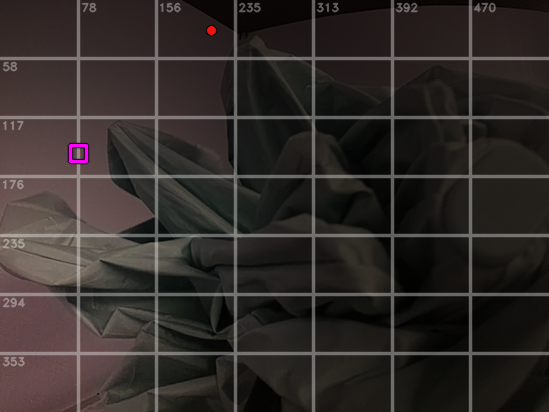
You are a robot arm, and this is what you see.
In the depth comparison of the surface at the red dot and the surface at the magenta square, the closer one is the surface at the magenta square.
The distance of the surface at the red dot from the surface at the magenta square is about 544 mm.
